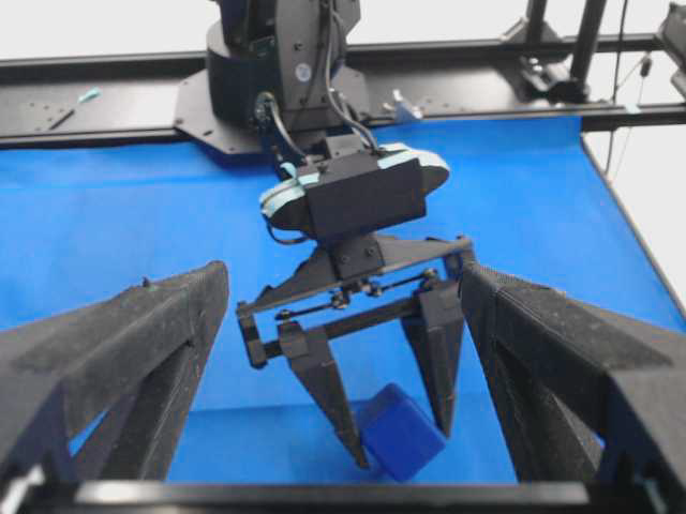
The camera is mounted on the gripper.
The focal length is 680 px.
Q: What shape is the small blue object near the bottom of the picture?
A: It is a block shaped roughly like a cube.
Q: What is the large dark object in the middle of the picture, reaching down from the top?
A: It is a robot arm with a two-fingered gripper on its end.
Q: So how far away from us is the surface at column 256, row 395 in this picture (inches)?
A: 19.1
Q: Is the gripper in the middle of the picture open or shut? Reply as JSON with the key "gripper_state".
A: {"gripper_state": "open"}
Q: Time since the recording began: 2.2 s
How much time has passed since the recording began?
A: 2.2 seconds
